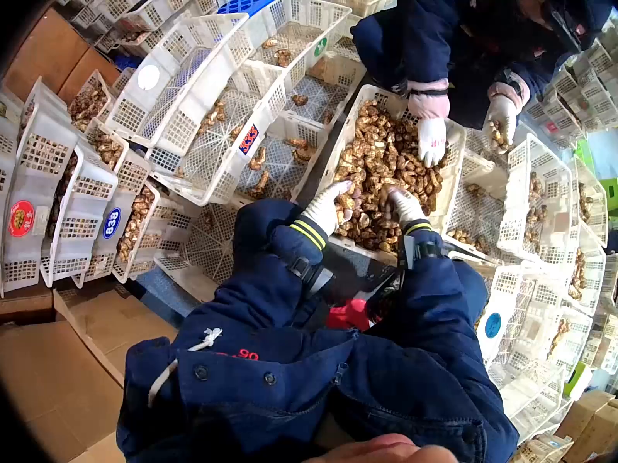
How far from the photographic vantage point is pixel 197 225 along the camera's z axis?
37.27 inches

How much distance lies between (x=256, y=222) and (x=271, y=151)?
55.8 centimetres

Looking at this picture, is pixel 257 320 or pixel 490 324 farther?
pixel 490 324

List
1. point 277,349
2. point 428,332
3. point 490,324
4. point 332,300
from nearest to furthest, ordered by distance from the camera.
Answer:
point 277,349 < point 428,332 < point 490,324 < point 332,300

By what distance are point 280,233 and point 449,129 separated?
634mm

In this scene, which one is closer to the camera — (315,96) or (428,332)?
(428,332)

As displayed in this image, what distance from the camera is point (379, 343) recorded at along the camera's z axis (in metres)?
0.294

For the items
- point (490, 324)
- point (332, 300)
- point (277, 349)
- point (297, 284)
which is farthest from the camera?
point (332, 300)

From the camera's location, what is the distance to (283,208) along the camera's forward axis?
500mm

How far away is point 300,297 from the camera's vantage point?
1.373 ft

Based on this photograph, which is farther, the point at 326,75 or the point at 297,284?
the point at 326,75

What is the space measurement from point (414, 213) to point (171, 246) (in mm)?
933

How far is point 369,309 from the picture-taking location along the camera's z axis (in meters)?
0.809

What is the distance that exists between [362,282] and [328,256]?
167 millimetres

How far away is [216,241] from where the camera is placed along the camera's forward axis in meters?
0.931

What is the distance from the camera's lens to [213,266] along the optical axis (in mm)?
927

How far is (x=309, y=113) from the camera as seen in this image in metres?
0.945

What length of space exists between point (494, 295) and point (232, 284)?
85.0cm

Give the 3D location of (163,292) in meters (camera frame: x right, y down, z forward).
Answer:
(-0.696, 0.285, 0.942)

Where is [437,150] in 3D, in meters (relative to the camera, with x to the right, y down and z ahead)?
(0.356, -0.229, 0.563)

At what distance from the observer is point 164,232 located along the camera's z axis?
2.588 ft

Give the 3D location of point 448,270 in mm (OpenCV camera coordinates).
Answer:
(255, 74, 378)

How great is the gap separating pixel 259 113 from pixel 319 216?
1.288 feet
